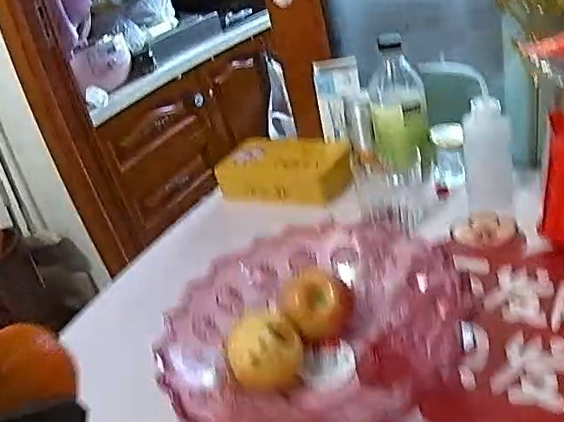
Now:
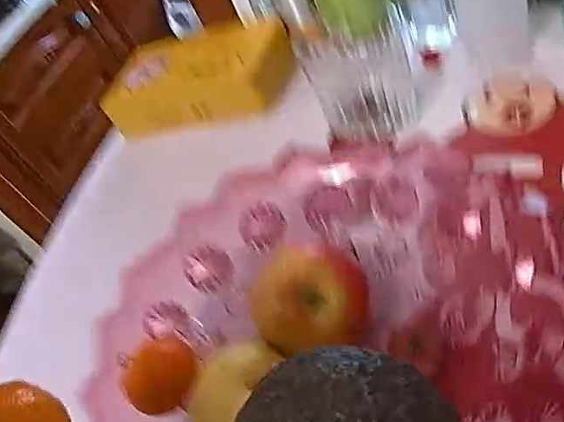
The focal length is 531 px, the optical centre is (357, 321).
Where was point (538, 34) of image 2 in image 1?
[521, 185]
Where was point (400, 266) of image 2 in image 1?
[377, 302]
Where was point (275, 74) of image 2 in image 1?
[336, 180]
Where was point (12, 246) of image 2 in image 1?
[84, 268]
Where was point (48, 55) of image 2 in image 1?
[163, 120]
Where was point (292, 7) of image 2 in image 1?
[360, 136]
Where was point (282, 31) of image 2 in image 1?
[349, 152]
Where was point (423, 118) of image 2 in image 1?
[424, 228]
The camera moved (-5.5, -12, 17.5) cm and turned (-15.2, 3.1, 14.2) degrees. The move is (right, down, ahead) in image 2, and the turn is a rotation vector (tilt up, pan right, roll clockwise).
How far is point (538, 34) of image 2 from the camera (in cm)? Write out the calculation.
Same point in image 1: (521, 185)
Lens distortion: too large to triangulate
Depth ≈ 41.6 cm
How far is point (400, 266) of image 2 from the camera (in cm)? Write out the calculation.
Same point in image 1: (377, 302)
Lens distortion: small
Without the rotation = (377, 302) rotated by (15.2, -3.1, -14.2) degrees = (325, 157)
Disparity in y = 157 - 266 = -109 px
Pixels from centre = 157 - 321 = -164 px
Depth = (focal length * move down - pixels from centre * move ahead) / disparity = (531 * (-12) - (-164) * 17.5) / (-109) = (-6372 - (-2870)) / (-109) = -3502 / (-109) = 32.1 cm
